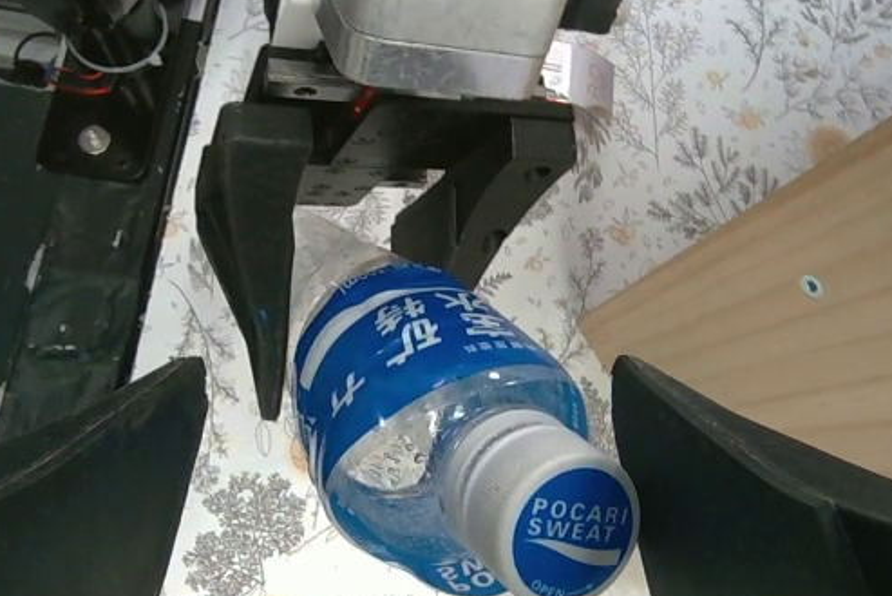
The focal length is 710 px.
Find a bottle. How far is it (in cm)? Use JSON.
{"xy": [455, 466], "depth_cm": 12.9}
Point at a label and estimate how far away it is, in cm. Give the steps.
Pixel: (576, 533)
Edge pixels: (524, 583), (621, 485)
Apparent size = √((621 - 524)² + (583 - 485)²) = 138 px
Physical size ≈ 2.2 cm
Distance = focal length × physical size / apparent size = 710 × 2.2 / 138 = 11.3 cm
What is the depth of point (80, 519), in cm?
9.3
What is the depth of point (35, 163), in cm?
45.4
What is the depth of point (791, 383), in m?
0.298
